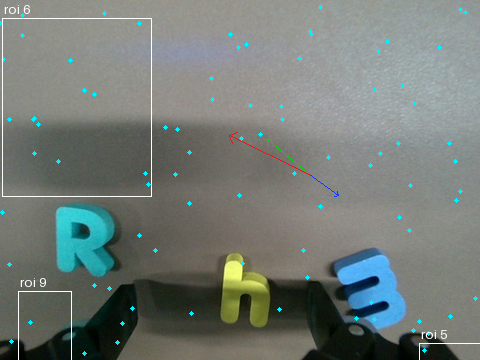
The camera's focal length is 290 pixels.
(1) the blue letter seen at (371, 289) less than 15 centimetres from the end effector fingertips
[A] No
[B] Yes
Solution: [B]
